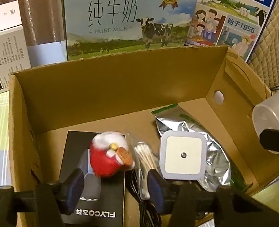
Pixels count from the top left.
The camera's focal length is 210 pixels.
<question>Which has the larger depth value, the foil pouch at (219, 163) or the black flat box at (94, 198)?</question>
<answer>the foil pouch</answer>
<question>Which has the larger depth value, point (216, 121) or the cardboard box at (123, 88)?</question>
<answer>point (216, 121)</answer>
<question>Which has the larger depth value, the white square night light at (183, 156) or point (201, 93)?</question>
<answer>point (201, 93)</answer>
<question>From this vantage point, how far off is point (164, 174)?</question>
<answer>26.6 cm</answer>
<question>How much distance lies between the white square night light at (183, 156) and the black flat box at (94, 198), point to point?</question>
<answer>12.4 cm</answer>
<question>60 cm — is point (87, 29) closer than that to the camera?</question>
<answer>yes</answer>
